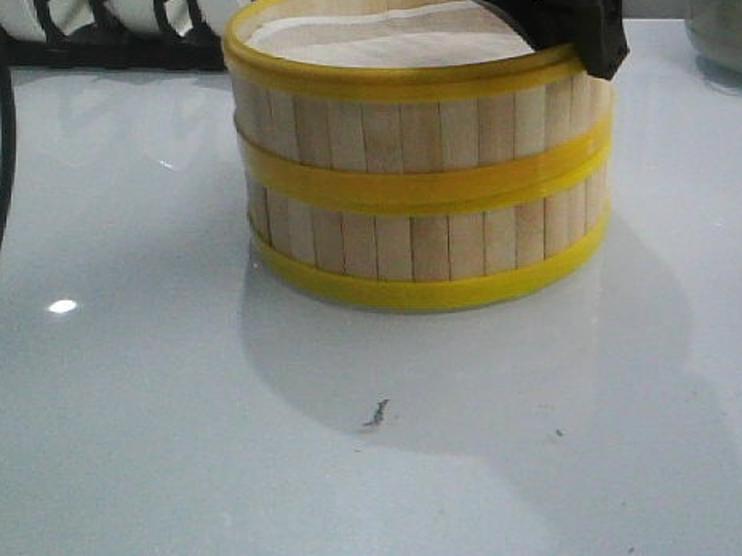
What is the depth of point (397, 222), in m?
0.383
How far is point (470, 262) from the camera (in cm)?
39.3
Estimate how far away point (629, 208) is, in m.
0.511
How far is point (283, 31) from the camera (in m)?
0.494
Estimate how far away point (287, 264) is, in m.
0.416
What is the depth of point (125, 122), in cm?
66.2
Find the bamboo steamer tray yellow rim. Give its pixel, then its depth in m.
(410, 85), 0.351 m
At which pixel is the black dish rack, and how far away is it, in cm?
(69, 15), 85.3 cm
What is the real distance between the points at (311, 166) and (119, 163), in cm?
27.7
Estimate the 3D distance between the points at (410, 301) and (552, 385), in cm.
8.6
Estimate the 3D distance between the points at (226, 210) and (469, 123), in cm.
22.2
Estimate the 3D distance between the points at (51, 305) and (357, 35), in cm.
24.8
